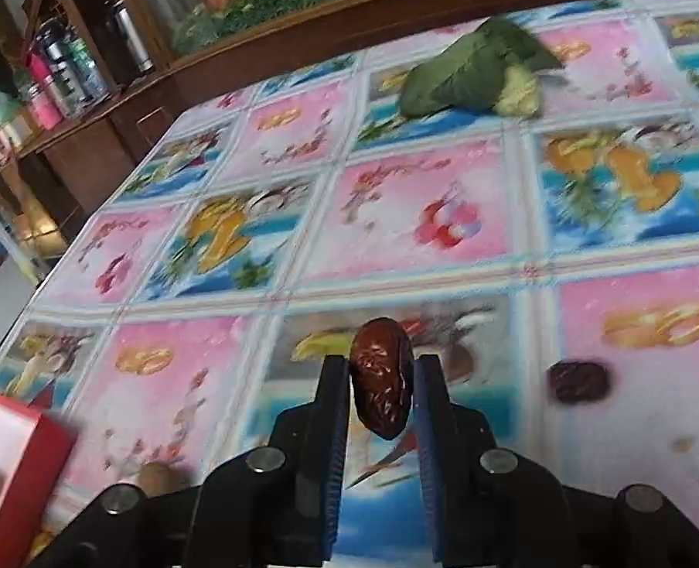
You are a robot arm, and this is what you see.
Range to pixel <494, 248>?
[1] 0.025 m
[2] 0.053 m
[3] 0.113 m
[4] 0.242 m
[4]
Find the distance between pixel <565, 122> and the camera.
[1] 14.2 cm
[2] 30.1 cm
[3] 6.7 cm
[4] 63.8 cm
[2]
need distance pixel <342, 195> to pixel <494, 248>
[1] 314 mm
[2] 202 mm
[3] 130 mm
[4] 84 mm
[3]
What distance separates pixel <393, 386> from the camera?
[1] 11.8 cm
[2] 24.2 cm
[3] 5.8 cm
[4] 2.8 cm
[1]
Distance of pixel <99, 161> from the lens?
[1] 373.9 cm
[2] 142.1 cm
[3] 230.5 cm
[2]
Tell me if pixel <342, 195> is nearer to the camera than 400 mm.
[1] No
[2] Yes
[2]
